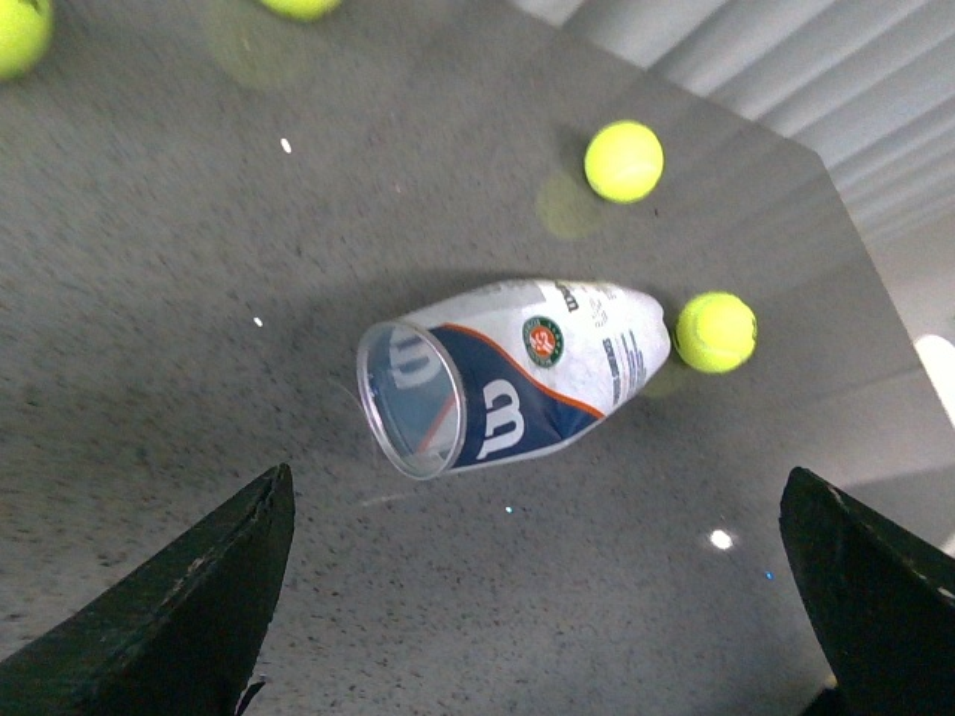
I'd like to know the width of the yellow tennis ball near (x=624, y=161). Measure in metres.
~0.067 metres

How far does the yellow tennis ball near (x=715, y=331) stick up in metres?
~0.067 metres

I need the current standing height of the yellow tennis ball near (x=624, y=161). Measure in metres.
~0.068 metres

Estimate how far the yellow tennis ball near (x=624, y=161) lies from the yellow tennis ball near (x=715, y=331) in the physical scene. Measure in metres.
~0.161 metres

